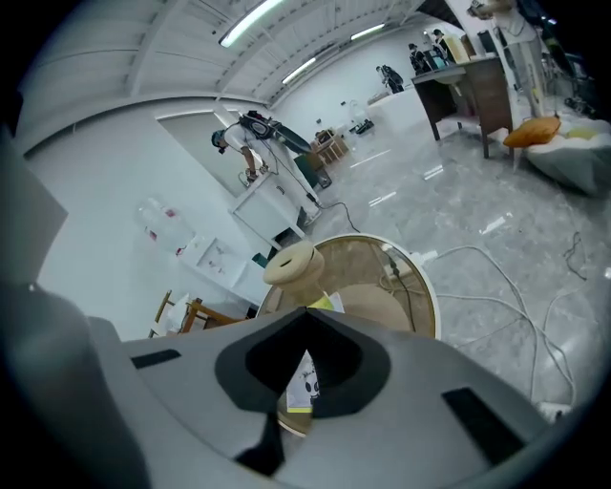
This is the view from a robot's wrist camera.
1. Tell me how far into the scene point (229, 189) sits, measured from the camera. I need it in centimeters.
177.5cm
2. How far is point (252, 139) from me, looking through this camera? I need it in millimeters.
1235mm
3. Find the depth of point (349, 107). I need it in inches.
141.4in
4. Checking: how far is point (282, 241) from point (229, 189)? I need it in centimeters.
102.5cm
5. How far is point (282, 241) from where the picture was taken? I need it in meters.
1.980m
